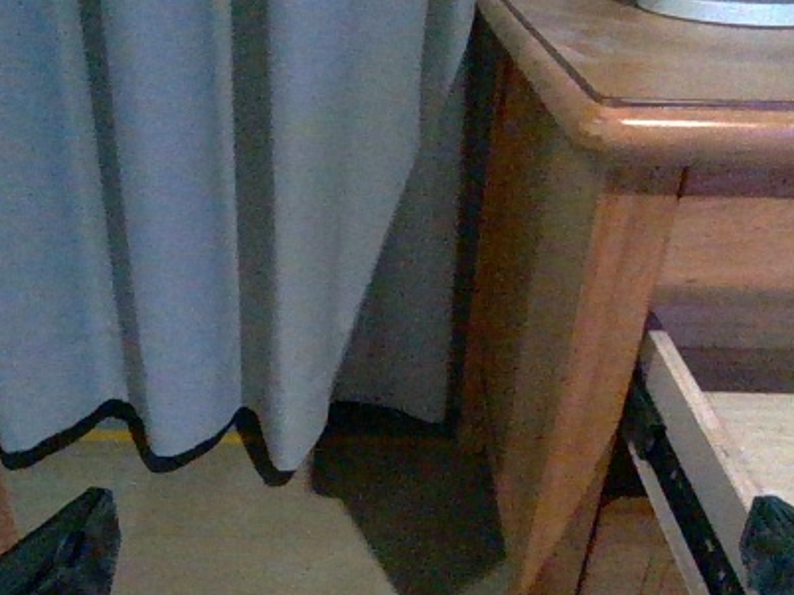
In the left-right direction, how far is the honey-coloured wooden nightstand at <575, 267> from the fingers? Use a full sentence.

The lateral offset of the honey-coloured wooden nightstand at <575, 267> from the gripper fingertips is 105 millimetres right.

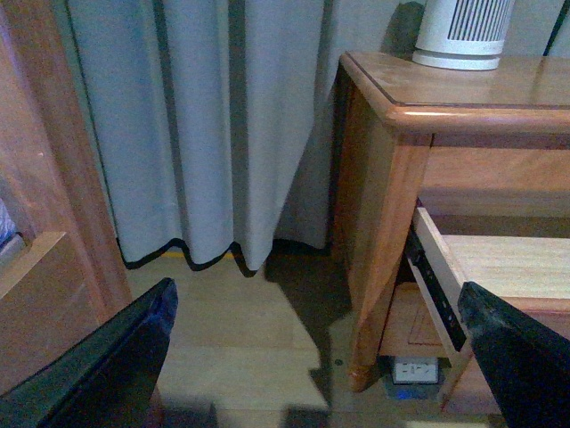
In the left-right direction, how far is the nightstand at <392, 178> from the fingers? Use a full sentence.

The lateral offset of the nightstand at <392, 178> from the gripper fingertips is 110 millimetres right.

